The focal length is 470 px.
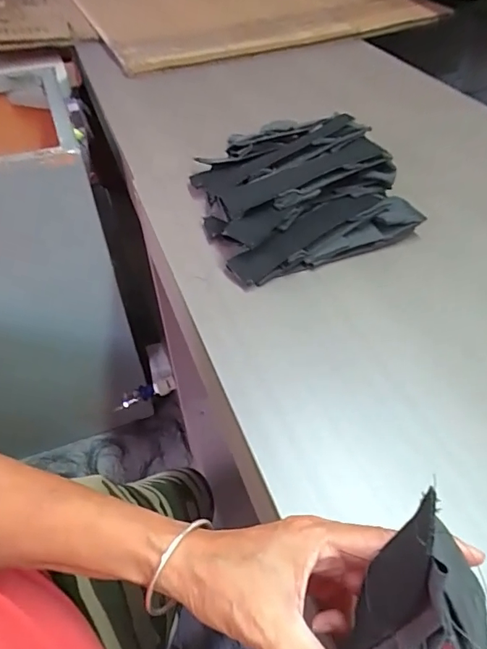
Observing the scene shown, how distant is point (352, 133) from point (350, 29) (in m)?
0.713

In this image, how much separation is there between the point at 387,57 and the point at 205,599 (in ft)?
3.515

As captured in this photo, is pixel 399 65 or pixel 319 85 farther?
pixel 319 85

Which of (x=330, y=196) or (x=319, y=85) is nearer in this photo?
(x=330, y=196)

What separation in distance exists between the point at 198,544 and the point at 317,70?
106.7cm

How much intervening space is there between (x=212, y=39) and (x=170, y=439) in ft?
3.091

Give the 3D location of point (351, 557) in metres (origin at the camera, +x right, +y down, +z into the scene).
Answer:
(0.055, 0.120, 0.243)

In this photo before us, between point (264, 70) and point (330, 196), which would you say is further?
point (264, 70)

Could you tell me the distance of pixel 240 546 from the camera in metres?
0.253

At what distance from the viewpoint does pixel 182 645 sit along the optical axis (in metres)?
0.908

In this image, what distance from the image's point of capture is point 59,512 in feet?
0.905

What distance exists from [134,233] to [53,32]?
720 mm

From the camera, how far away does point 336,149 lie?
54.3cm

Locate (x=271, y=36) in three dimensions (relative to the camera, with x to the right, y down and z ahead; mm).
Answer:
(59, -616, 1009)

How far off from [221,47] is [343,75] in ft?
0.919

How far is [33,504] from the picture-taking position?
278 millimetres

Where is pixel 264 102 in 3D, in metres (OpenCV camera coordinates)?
(0.051, -0.534, 1.136)

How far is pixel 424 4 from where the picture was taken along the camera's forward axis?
1.074 meters

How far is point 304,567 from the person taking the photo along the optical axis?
0.240 m

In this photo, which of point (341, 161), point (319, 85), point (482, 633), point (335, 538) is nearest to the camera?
point (482, 633)

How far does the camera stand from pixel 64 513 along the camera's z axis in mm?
276

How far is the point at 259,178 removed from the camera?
0.530m

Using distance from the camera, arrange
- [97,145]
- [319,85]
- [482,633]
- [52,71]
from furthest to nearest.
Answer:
[97,145]
[319,85]
[52,71]
[482,633]
